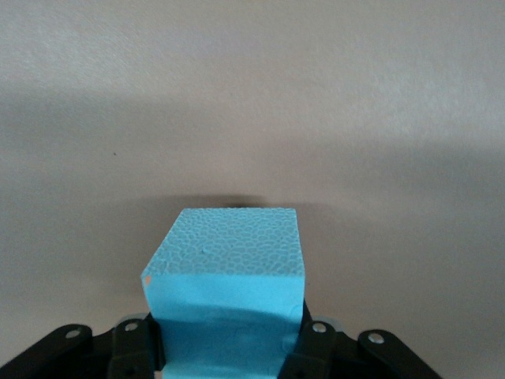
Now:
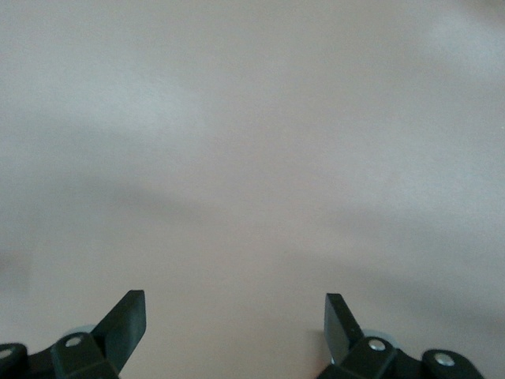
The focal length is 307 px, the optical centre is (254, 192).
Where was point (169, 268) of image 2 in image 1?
out of view
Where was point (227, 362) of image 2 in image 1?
out of view
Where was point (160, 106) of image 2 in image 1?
out of view
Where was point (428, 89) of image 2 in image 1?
out of view
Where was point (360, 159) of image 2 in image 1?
out of view
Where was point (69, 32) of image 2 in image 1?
out of view
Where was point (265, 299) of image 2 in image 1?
[103, 265]
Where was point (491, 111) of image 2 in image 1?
out of view
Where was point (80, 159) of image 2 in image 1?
out of view
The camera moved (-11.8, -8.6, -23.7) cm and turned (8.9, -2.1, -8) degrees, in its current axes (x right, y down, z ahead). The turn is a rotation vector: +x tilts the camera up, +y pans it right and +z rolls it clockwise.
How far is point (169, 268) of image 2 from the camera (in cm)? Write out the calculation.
Same point in image 1: out of view, so can't triangulate
Depth by eye ≈ 44.0 cm
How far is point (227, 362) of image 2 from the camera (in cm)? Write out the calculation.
Same point in image 1: out of view, so can't triangulate
Depth by eye ≈ 45.1 cm
